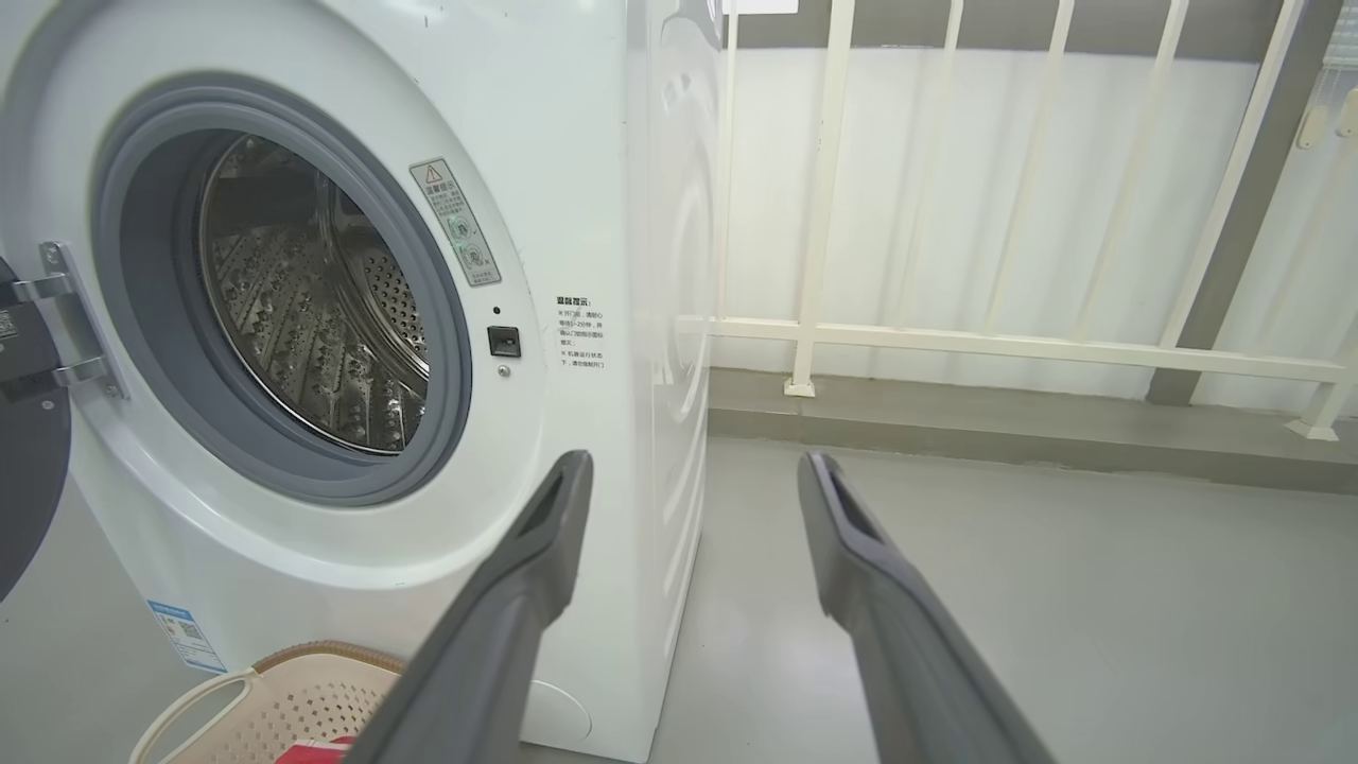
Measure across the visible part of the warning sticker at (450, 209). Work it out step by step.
Physical span: about 8.3 cm
Opposite edges: (425, 161), (489, 283)
Span in the image = sqrt((489 - 425)^2 + (283 - 161)^2) = 138 px
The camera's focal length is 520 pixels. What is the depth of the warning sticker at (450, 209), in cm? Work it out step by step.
Depth = focal length * physical span / span in the image = 520 * 8.3 / 138 = 31.3 cm
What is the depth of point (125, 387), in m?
0.45
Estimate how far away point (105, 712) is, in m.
0.56
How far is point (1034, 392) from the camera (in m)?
1.25
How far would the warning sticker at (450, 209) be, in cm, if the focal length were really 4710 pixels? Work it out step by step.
Depth = focal length * physical span / span in the image = 4710 * 8.3 / 138 = 283.3 cm
